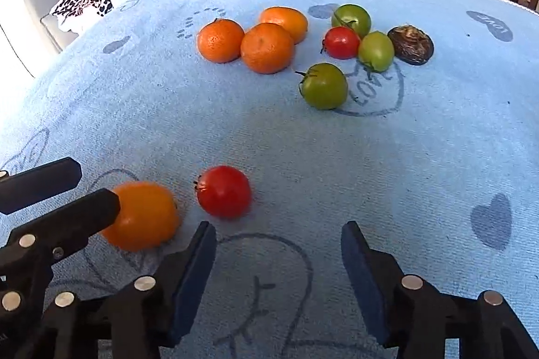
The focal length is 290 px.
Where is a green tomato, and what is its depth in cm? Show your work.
Pixel: (324, 89)
Edges: (299, 91), (346, 82)
Apparent size = √((346 − 299)² + (91 − 82)²) = 48 px
True size ≈ 3.0 cm
Depth = focal length × true size ÷ apparent size = 290 × 3.0 ÷ 48 = 18.1 cm
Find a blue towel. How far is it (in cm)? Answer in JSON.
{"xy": [471, 165], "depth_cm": 14.8}
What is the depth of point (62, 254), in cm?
8.2
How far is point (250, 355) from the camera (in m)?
0.105
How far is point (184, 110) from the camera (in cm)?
19.6
